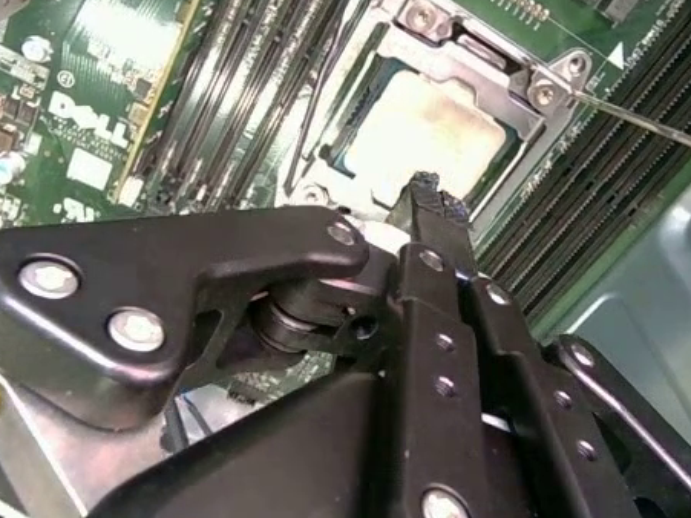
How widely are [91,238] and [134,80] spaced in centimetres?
13.4

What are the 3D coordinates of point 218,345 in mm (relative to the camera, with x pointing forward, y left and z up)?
(99, 20, -14)

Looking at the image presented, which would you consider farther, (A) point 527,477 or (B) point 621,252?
(B) point 621,252

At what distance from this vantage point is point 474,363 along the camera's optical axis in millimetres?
91

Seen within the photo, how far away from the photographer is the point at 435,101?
0.190 metres

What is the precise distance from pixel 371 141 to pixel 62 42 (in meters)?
0.101

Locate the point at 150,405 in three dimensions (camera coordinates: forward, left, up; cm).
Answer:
(7.1, 2.2, -1.7)

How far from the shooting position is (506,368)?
10.0cm

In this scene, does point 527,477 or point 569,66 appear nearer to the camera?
point 527,477

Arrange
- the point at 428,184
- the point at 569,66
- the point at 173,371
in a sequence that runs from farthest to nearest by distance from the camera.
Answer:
the point at 569,66 > the point at 428,184 > the point at 173,371

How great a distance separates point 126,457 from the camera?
0.230 ft

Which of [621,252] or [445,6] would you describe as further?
[621,252]

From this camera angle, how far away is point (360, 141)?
0.651ft

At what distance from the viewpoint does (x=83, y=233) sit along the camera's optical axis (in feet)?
0.267

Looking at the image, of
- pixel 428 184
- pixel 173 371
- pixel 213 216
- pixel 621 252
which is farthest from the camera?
pixel 621 252

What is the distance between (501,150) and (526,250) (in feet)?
0.139

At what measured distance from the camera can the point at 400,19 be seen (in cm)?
17.9

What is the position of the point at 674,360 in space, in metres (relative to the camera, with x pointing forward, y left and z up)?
(0.185, -0.104, -0.032)

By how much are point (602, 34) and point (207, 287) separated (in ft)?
0.513

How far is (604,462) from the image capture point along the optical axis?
3.23 inches

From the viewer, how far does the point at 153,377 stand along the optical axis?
0.224 feet

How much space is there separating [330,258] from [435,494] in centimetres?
5.0
